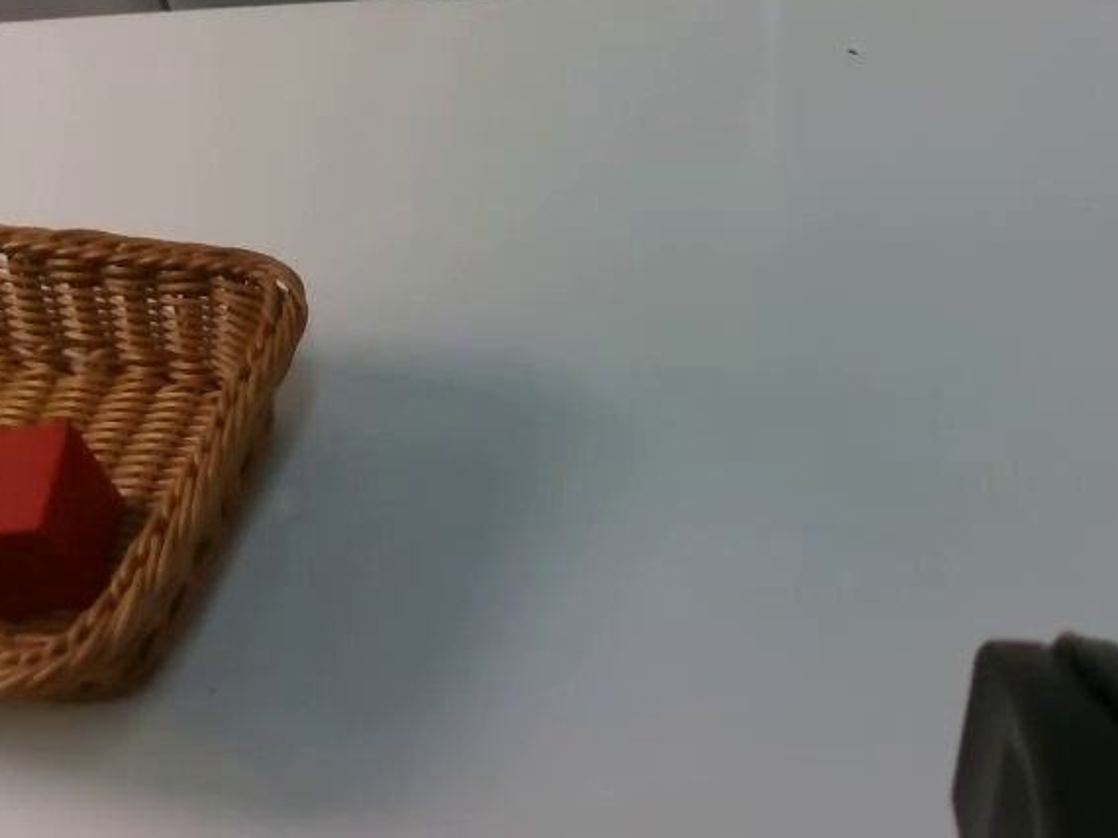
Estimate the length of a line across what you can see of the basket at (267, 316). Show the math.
True span ~ 18.1 cm
Edge pixels: (139, 238), (139, 681)
Span in the image = 681 - 238 = 443 px
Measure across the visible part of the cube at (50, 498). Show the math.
True span ~ 6.9 cm
Edge pixels: (50, 422), (50, 615)
Span in the image = 615 - 422 = 193 px
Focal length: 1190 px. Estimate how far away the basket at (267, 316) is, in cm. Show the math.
Distance = focal length * true span / span in the image = 1190 * 18.1 / 443 = 48.6 cm
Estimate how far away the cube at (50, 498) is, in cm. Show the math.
Distance = focal length * true span / span in the image = 1190 * 6.9 / 193 = 42.5 cm
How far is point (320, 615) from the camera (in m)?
0.452
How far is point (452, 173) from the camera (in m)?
0.620
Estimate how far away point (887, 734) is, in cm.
40.5
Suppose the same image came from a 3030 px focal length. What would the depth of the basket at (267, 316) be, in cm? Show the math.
Distance = focal length * true span / span in the image = 3030 * 18.1 / 443 = 123.8 cm
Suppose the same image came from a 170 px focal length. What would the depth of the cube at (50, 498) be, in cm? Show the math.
Distance = focal length * true span / span in the image = 170 * 6.9 / 193 = 6.1 cm
